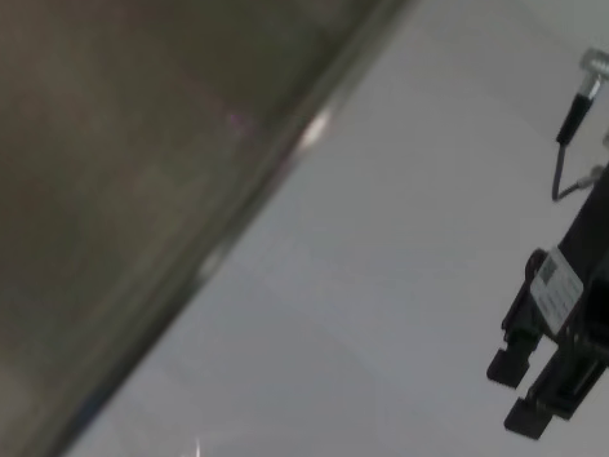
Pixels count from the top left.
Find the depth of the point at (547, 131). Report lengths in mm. About 546 millimeters
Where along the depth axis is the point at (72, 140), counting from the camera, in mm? About 504 millimeters
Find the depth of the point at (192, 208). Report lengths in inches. About 20.5 inches
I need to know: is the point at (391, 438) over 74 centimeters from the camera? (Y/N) N
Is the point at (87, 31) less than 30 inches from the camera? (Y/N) Y
